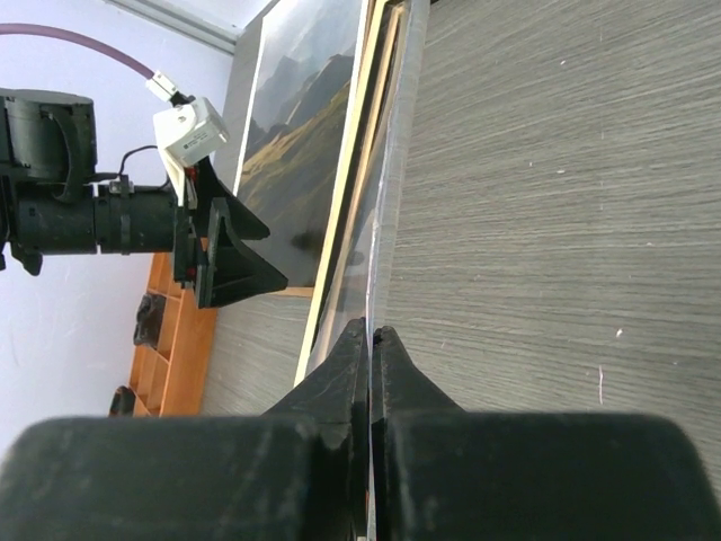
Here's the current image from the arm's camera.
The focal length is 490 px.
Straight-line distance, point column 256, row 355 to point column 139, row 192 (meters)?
Approx. 0.219 meters.

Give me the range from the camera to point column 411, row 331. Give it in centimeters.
Approx. 32.8 centimeters.

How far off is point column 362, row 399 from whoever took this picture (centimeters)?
Approx. 8.8 centimeters.

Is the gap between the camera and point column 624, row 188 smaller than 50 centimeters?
Yes.

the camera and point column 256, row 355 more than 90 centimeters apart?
No.

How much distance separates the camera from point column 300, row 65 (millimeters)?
Approx. 581 millimeters.

